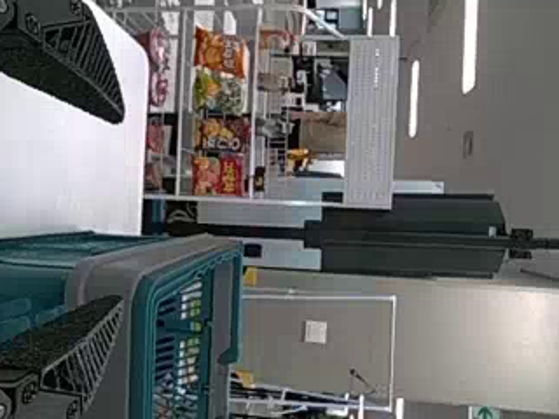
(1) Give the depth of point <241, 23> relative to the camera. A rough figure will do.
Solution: 2.3 m.
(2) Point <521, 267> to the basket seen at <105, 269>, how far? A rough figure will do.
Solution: 3.2 m.
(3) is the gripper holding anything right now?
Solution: no, its fingers are open with nothing held between them.
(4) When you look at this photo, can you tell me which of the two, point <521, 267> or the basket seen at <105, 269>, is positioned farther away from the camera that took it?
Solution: Point <521, 267>.
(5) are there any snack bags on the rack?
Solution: yes, there are several
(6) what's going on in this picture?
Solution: a sideways view of an indoor room shows an open gripper by a white surface and a teal and grey basket, with a rack of colourful snack bags and ceiling lights beyond.
